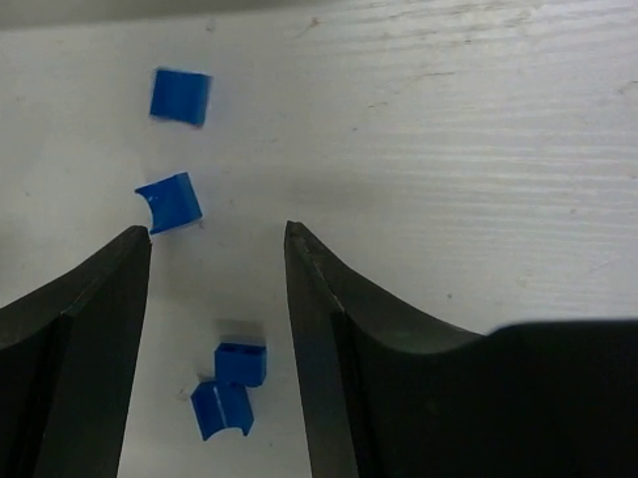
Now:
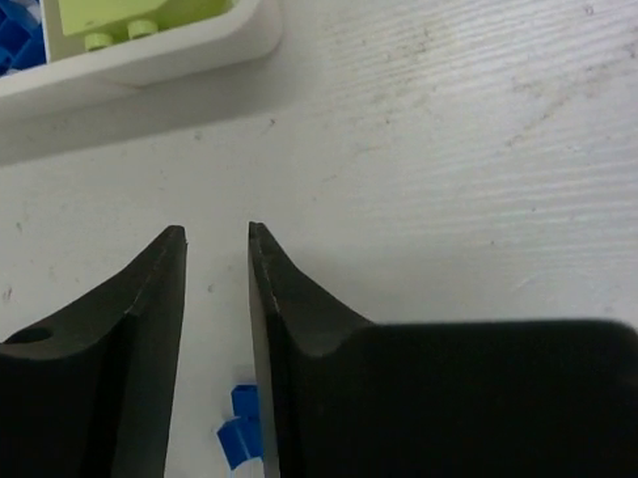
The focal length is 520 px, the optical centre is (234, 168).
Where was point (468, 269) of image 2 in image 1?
[536, 239]
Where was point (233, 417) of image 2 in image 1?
[212, 378]
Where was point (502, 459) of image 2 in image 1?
on the gripper
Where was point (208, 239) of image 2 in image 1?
[208, 162]
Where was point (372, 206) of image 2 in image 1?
[429, 147]
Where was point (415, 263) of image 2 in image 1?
[471, 225]
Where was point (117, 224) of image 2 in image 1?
[88, 130]
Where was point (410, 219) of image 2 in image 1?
[475, 169]
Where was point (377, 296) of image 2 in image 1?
[416, 258]
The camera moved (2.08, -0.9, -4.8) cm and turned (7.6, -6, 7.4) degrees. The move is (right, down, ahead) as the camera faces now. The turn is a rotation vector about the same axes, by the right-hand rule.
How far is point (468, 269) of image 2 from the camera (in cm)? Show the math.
Same point in image 1: (536, 239)
Lens distortion: small
Without the rotation = (536, 239) rotated by (-7.6, 6, -7.4) degrees = (634, 271)
Parallax in x = 634 − 468 = 166 px
Pixels from centre = 634 − 234 = 400 px
Depth = (focal length × move right − pixels from centre × move ahead) / parallax = (520 × 2.08 − 400 × (-4.8)) / 166 = (1081.6 − (-1920)) / 166 = 3001.6 / 166 = 18.1 cm
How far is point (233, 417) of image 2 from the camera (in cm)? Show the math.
Same point in image 1: (212, 378)
Lens distortion: small
Without the rotation = (212, 378) rotated by (-7.6, 6, -7.4) degrees = (301, 462)
Parallax in x = 301 − 233 = 68 px
Pixels from centre = 301 − 234 = 67 px
Depth = (focal length × move right − pixels from centre × move ahead) / parallax = (520 × 2.08 − 67 × (-4.8)) / 68 = (1081.6 − (-321.6)) / 68 = 1403.2 / 68 = 20.6 cm
